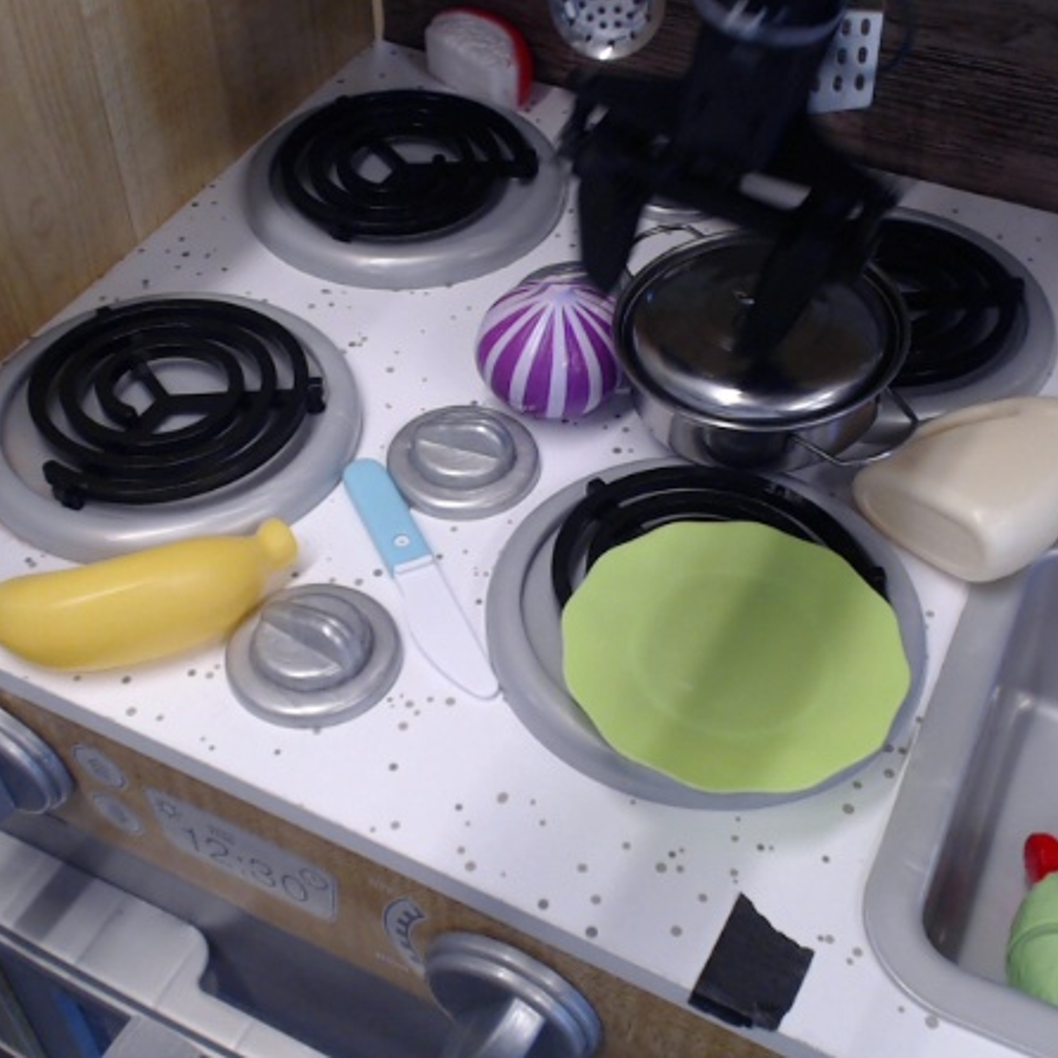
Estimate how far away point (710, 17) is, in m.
0.37
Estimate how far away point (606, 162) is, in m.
0.42
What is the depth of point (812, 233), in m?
0.41
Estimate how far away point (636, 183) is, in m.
0.43
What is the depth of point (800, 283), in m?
0.42
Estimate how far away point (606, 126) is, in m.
0.42
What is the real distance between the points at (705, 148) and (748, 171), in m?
0.01
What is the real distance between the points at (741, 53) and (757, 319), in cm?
8.5
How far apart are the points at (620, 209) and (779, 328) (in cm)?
6.0
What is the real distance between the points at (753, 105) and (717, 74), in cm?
1.3
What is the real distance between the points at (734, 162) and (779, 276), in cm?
3.7
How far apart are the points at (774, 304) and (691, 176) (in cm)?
4.5
